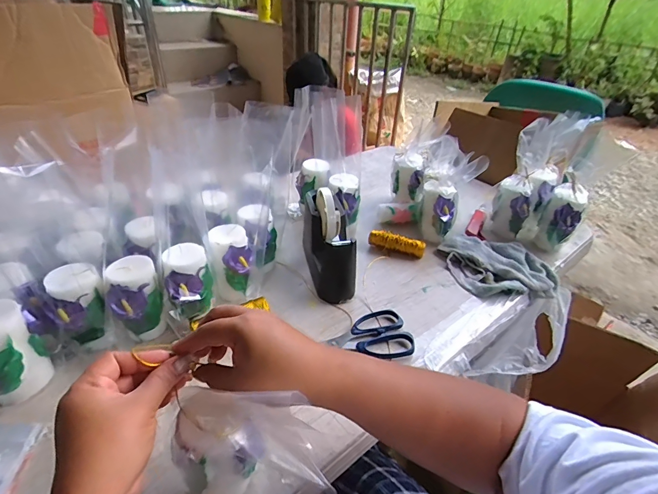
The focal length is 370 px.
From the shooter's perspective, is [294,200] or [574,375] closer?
[294,200]

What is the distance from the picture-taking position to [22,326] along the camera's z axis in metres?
0.395

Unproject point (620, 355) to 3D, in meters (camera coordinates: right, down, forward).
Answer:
(0.612, 0.227, 0.783)

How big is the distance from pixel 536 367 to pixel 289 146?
566mm

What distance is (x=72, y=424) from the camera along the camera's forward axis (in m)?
0.244

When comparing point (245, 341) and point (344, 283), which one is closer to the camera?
point (245, 341)

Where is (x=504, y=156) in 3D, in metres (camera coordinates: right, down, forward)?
(0.466, -0.239, 0.991)

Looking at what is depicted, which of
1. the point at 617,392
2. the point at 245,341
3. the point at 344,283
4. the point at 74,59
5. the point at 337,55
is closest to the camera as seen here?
the point at 245,341

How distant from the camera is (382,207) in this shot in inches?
29.57

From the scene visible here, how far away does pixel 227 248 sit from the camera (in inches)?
19.96

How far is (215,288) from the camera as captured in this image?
1.863ft

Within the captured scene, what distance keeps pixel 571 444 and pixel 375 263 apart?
1.265 ft

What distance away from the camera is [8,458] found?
355mm

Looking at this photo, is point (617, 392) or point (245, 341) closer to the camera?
point (245, 341)

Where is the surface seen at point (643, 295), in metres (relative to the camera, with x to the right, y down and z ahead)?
(1.498, 0.232, 1.780)

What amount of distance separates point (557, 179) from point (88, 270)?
769 mm

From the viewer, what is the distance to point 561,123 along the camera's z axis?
0.659m

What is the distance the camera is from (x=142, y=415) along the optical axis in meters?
0.262

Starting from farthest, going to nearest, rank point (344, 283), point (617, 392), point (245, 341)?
point (617, 392), point (344, 283), point (245, 341)

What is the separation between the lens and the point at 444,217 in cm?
67.1

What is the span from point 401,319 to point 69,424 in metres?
0.393

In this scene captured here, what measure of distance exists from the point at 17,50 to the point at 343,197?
0.541m

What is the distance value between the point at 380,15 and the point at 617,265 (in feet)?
5.896
